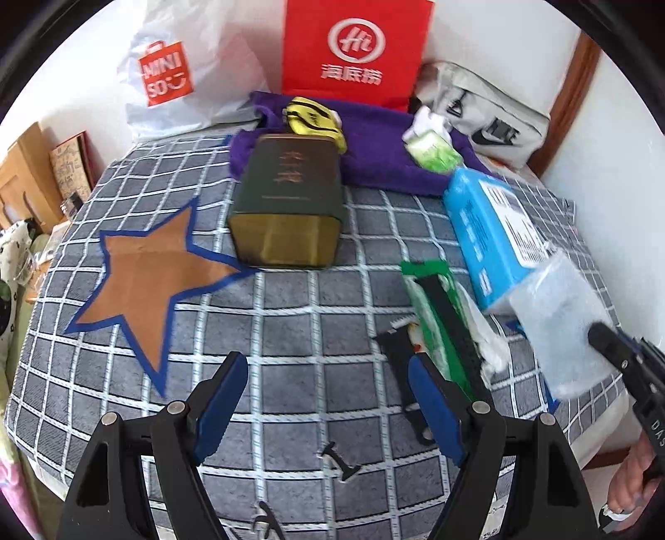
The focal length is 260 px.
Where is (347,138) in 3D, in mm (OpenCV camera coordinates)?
(28, -221, 328)

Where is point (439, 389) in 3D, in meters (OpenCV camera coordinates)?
(0.041, 0.037, 0.082)

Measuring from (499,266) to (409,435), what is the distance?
0.154 metres

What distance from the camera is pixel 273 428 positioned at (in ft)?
0.475

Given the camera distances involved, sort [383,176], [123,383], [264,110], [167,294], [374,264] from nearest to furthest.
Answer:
1. [123,383]
2. [167,294]
3. [374,264]
4. [383,176]
5. [264,110]

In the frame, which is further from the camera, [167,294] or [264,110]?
[264,110]

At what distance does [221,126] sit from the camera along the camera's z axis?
326 millimetres

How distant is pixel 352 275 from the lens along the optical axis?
0.696 feet

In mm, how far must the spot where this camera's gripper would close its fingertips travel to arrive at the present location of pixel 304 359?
46

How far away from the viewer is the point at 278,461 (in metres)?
0.134

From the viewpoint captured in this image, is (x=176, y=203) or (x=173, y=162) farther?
(x=173, y=162)

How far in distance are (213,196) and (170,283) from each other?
0.109m

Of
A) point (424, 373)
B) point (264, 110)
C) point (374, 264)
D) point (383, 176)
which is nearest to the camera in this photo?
point (424, 373)

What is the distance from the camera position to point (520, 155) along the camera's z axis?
15.40 inches

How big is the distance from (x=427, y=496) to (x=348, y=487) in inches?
2.39

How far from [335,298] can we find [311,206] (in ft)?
0.243

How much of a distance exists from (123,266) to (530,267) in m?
0.374

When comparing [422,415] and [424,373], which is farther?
[422,415]

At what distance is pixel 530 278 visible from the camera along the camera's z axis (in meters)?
0.150

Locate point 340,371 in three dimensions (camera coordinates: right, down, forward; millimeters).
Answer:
(8, 57, 170)

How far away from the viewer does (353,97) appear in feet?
1.138

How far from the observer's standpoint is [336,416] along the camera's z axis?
0.154 m

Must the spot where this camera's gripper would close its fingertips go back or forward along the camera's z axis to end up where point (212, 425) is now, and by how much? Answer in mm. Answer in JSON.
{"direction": "back", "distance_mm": 61}

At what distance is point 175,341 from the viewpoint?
0.163 m

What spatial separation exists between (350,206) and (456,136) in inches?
11.18

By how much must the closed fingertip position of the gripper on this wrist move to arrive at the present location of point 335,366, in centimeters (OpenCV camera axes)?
(0.5, 1.9, 4.1)

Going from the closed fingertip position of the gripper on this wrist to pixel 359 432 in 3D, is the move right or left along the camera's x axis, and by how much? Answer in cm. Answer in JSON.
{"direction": "right", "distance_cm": 2.1}
